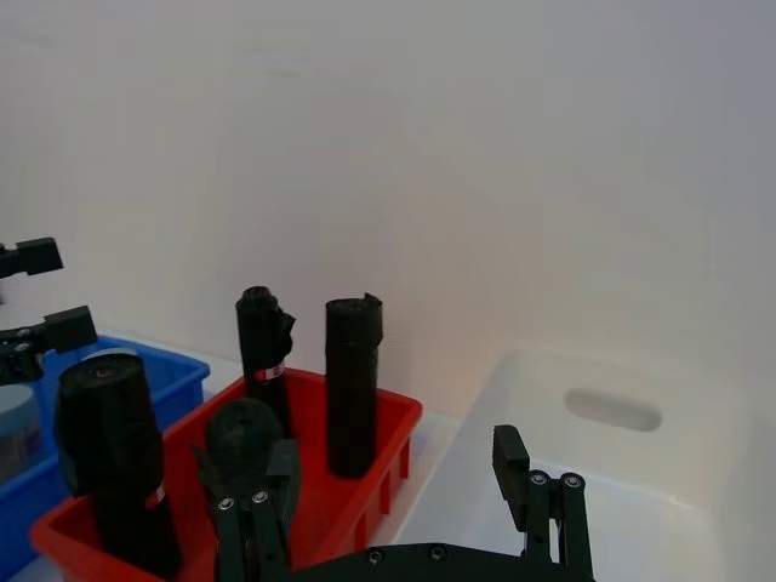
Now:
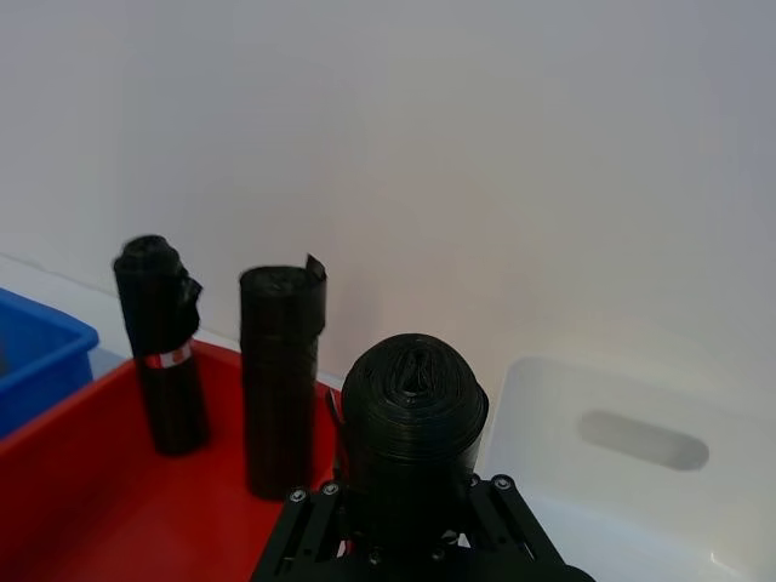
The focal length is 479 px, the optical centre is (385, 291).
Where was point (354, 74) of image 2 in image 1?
[386, 170]
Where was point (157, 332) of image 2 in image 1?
[264, 352]
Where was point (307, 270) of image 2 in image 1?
[367, 300]
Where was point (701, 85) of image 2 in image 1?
[612, 160]
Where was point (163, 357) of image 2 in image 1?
[267, 371]
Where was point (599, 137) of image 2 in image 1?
[554, 197]
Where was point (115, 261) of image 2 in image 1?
[237, 302]
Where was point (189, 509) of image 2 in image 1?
hidden
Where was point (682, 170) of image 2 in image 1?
[611, 214]
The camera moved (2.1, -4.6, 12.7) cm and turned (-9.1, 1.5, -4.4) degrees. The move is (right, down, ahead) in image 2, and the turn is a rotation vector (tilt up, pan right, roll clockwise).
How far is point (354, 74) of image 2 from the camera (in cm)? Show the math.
Same point in image 1: (386, 170)
Lens distortion: small
Without the rotation = (386, 170) rotated by (9.1, -1.5, 4.4) degrees = (386, 85)
Disparity in x = 386 - 354 = 32 px
Pixels from centre = 386 - 385 = 1 px
Depth = (focal length · move right - pixels from centre · move ahead) / disparity = (479 · 2.1 - 1 · 12.7) / 32 = (1005.9 - 12.7) / 32 = 993.2 / 32 = 31.0 cm
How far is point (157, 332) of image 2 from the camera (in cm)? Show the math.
Same point in image 1: (264, 352)
Lens distortion: small
Without the rotation = (264, 352) rotated by (9.1, -1.5, 4.4) degrees = (250, 266)
Disparity in x = 250 - 157 = 93 px
Pixels from centre = 250 - 385 = -135 px
Depth = (focal length · move right - pixels from centre · move ahead) / disparity = (479 · 2.1 - (-135) · 12.7) / 93 = (1005.9 - (-1714.5)) / 93 = 2720.4 / 93 = 29.3 cm
